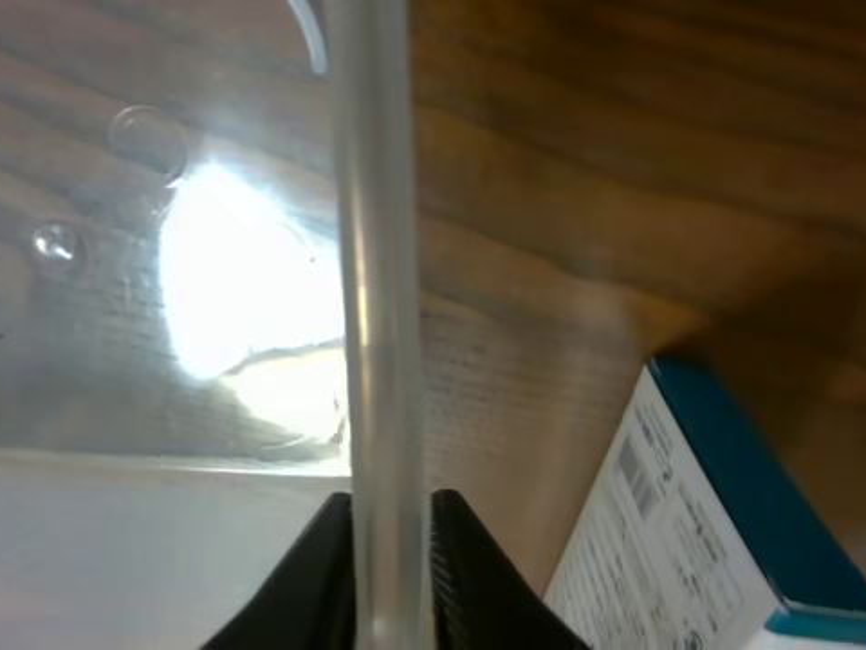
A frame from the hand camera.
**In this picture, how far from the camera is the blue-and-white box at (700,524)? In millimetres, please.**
Looking through the camera, the blue-and-white box at (700,524) is about 126 millimetres away.

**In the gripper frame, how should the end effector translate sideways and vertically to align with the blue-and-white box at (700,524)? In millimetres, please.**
To center the blue-and-white box at (700,524) on the tool axis, the gripper moves 68 millimetres right and 21 millimetres down.

